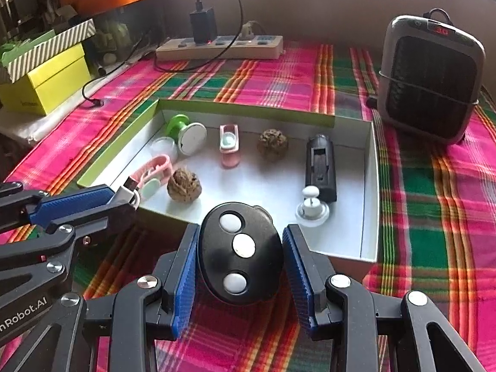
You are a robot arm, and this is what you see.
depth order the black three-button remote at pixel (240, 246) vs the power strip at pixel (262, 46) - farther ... The power strip.
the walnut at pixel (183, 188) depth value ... 21 cm.
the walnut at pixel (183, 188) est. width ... 3 cm.
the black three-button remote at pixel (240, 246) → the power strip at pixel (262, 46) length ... 41 cm.
